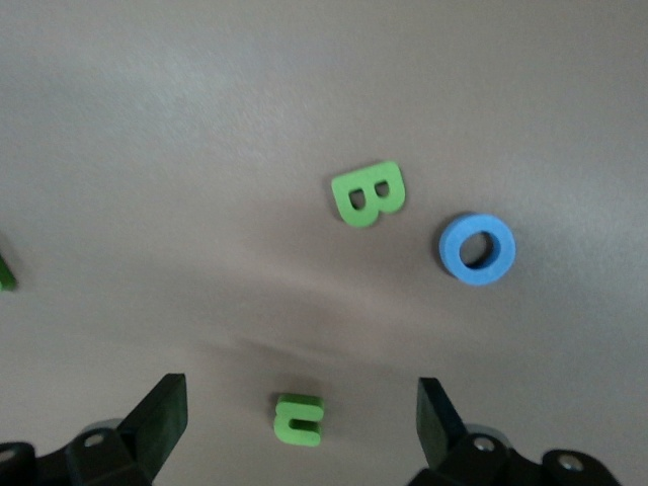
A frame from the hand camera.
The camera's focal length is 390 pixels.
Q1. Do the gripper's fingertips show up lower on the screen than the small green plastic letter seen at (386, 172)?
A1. yes

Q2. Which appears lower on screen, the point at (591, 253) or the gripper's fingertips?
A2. the gripper's fingertips

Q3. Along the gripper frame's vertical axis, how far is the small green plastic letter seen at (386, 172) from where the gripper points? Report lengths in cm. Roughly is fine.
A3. 9 up

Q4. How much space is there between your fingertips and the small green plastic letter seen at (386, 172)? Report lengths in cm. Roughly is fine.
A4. 10

